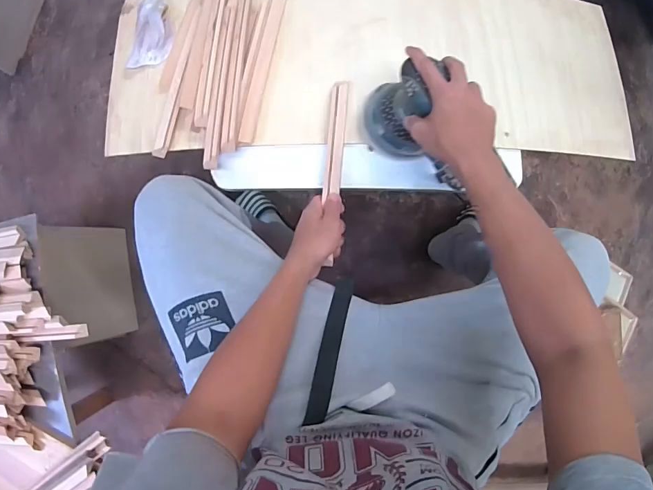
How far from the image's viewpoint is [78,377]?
106.6 cm

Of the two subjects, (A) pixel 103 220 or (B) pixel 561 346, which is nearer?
(B) pixel 561 346

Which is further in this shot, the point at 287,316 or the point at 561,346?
the point at 287,316

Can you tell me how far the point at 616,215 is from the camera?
3.571ft

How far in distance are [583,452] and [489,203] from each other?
0.841ft

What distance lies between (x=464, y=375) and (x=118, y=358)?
999 mm

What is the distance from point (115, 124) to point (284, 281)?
425 millimetres

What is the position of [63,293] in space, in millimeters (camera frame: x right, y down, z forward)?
(-687, 125, 957)

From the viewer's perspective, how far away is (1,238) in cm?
58.0

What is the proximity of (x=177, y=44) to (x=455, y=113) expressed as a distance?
1.587 ft

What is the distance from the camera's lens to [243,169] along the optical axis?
63.6cm

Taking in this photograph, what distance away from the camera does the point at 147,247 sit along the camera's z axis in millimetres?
539

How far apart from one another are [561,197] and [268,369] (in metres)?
1.000

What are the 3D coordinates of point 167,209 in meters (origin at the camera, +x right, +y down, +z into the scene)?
(-0.214, -0.049, 0.544)

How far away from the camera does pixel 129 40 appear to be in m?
0.649

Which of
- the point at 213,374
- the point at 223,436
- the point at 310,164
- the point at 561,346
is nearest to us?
the point at 561,346

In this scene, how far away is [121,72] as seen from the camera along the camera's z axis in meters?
0.646

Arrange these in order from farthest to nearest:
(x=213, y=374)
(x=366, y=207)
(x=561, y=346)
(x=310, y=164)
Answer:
(x=366, y=207)
(x=310, y=164)
(x=213, y=374)
(x=561, y=346)

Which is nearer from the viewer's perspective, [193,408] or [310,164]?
[193,408]

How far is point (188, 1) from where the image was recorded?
25.71 inches

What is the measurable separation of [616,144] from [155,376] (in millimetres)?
1249

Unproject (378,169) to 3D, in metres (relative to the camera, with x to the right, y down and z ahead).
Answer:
(0.079, -0.115, 0.637)

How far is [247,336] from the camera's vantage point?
17.64 inches
